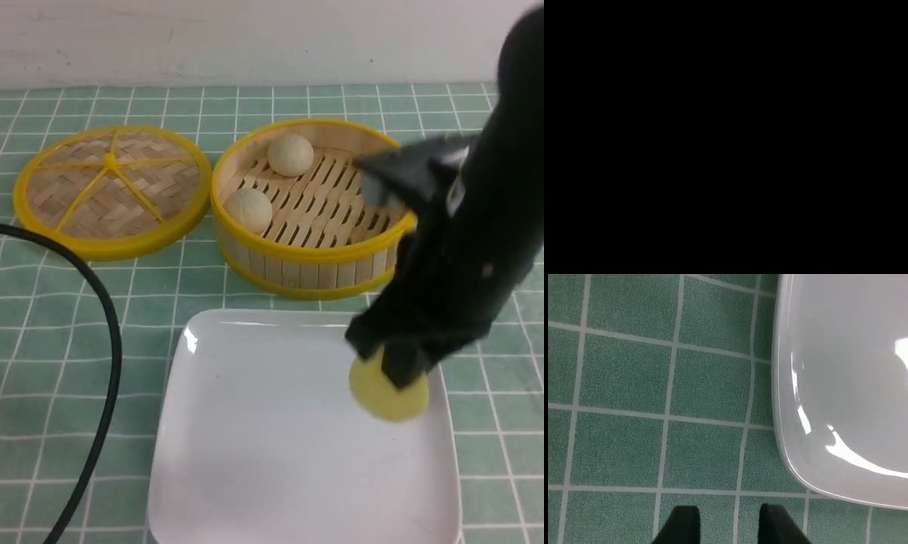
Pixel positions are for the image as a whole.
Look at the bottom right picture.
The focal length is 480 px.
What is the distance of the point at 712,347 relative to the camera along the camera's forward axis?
0.27m

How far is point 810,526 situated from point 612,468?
0.13 meters

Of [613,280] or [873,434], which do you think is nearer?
[613,280]

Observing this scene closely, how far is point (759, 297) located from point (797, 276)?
26 millimetres

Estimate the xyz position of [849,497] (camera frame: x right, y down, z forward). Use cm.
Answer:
(7.5, 5.5, 30.4)

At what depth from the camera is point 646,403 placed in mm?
256

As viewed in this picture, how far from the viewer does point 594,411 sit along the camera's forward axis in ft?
0.80

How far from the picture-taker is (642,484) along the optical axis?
25.5 cm

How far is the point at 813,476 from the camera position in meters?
0.29

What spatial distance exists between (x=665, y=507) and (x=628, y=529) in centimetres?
2.2

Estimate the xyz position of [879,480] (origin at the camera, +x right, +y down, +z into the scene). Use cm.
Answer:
(9.7, 4.6, 31.5)

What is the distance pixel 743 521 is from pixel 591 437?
3.99 inches

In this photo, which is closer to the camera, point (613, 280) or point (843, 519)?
point (613, 280)

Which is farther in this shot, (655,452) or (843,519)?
(843,519)

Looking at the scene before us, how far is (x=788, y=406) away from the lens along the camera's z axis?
0.934 feet

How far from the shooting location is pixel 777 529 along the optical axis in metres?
0.10

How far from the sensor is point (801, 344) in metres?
0.29

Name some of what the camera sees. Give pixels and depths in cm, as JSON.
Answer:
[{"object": "plate", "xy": [900, 295], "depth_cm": 32.6}]
